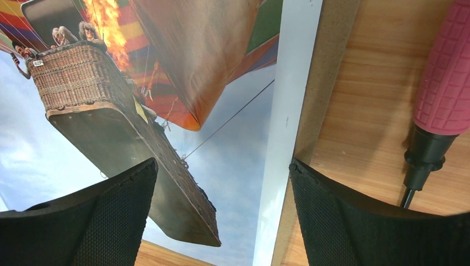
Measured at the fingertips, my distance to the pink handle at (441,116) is 4 inches.
